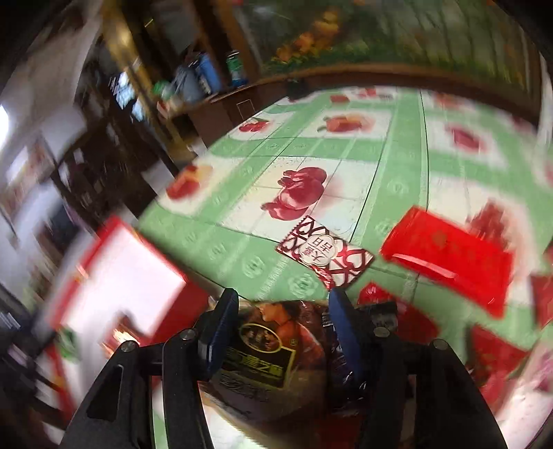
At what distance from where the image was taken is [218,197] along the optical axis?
0.274m

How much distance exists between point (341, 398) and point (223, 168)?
337 millimetres

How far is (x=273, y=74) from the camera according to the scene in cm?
106.4

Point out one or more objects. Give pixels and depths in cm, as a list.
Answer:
- green fruit-print tablecloth [346,166]: 23.8 cm
- large red pack [449,257]: 11.8 cm

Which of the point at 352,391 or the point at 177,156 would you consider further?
the point at 177,156

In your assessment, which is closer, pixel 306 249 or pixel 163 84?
pixel 306 249

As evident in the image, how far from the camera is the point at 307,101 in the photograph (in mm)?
450

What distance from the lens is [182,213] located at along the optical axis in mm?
280

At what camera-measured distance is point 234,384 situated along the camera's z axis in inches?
3.30

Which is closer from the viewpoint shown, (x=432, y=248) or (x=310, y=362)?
(x=310, y=362)

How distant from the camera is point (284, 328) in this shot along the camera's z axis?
11.0 cm

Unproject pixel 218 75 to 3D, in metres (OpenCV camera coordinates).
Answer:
(-0.457, -1.165, 1.142)

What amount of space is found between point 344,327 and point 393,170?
0.647ft

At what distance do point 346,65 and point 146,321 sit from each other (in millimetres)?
1309

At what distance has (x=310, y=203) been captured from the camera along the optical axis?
214 mm

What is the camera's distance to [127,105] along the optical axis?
488mm

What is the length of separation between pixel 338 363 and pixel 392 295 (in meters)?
0.067

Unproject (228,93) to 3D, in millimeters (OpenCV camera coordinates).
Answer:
(-362, -976, 1164)
